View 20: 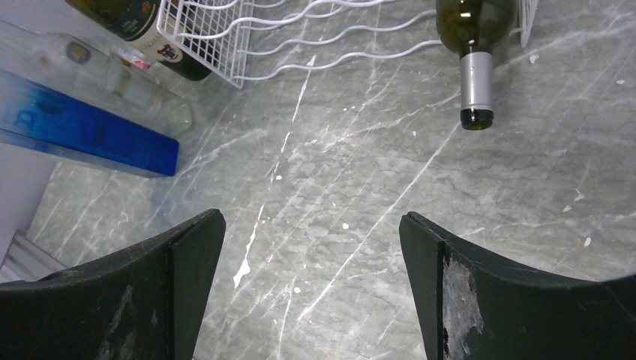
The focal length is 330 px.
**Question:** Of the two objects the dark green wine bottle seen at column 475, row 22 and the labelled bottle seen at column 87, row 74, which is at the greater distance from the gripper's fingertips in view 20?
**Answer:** The labelled bottle

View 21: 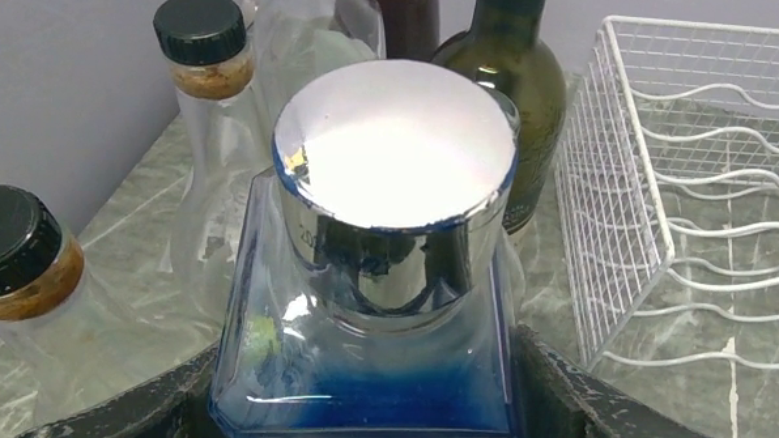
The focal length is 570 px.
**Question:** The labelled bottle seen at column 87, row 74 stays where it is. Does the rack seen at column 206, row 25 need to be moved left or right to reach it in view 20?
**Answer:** Left

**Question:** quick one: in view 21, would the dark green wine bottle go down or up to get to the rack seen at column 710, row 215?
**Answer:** Down

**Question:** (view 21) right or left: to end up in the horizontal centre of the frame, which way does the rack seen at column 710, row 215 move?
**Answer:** Left

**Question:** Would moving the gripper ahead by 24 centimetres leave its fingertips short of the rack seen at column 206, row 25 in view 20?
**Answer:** Yes

